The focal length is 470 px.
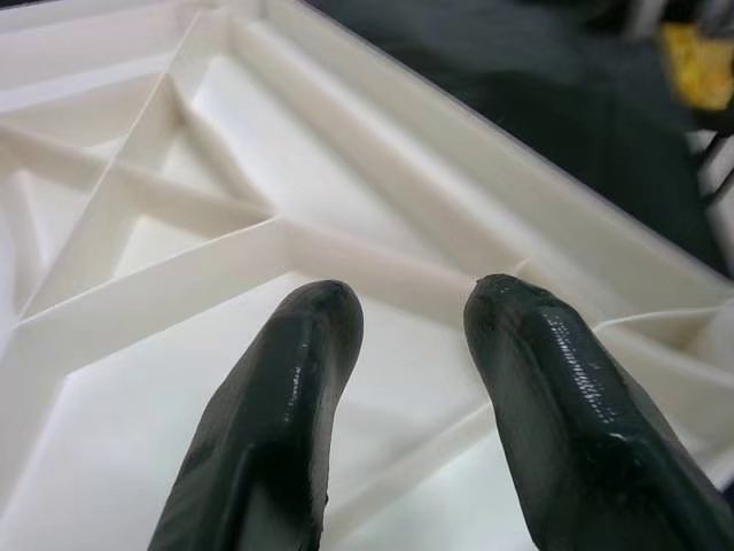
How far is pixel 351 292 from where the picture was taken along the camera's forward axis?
89 millimetres

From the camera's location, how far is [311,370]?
6.6 cm

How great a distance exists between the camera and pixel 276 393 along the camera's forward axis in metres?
0.06

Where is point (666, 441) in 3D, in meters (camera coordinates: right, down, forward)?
(0.037, 0.020, 0.057)

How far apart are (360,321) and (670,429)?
5.3 cm

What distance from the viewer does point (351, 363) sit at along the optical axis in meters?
0.09

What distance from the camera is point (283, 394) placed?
61 millimetres

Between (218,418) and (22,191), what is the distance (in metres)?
0.20

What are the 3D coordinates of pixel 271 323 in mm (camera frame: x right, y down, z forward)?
(-16, 7, 73)

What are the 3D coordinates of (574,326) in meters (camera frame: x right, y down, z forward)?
(0.030, 0.007, 0.069)

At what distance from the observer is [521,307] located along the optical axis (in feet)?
0.25

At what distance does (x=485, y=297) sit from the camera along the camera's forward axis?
3.46 inches

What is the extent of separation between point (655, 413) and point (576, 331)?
0.048ft

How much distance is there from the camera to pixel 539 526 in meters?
0.06

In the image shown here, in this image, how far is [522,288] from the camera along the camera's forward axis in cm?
8.4
